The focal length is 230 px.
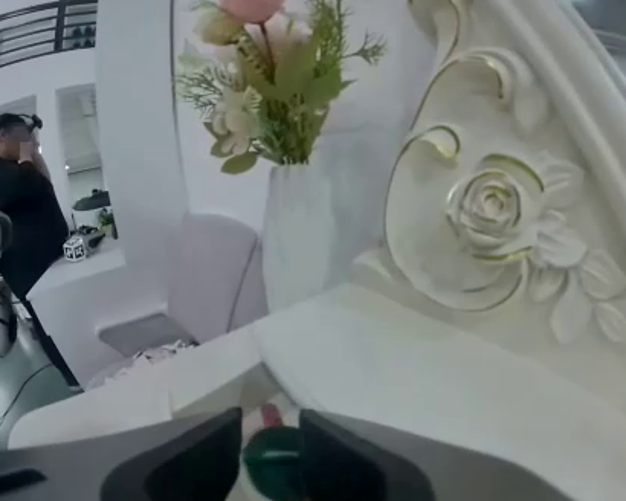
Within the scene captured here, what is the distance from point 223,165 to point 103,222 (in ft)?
5.131

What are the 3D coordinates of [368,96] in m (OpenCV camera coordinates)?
(0.061, -0.159, 0.228)

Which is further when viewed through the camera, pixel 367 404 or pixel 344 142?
pixel 344 142

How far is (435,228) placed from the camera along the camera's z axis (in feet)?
0.562

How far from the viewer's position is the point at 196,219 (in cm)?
59.5

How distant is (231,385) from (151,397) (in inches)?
5.03

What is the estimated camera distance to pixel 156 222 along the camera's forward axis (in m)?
0.670

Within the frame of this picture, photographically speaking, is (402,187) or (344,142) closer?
(402,187)

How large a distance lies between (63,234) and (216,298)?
3.716 ft

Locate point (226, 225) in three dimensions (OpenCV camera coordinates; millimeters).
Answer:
(-181, -58, 472)

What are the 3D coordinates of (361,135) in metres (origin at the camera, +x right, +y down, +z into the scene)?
(0.053, -0.123, 0.245)

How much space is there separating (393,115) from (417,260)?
0.459 feet

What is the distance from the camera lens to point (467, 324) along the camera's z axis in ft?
0.537

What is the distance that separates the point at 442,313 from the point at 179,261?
2.331 feet

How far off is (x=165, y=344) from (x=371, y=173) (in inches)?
33.74

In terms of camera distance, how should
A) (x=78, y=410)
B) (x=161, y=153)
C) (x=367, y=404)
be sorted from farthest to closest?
1. (x=161, y=153)
2. (x=78, y=410)
3. (x=367, y=404)

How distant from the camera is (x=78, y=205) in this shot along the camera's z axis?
1222 millimetres

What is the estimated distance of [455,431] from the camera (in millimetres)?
88

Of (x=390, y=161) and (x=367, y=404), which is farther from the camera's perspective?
(x=390, y=161)

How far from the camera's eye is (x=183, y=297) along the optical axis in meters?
0.611

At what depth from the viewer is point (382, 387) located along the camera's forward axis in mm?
118

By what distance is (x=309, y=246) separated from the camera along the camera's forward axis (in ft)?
0.742

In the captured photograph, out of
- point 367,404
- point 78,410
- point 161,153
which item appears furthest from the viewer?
point 161,153
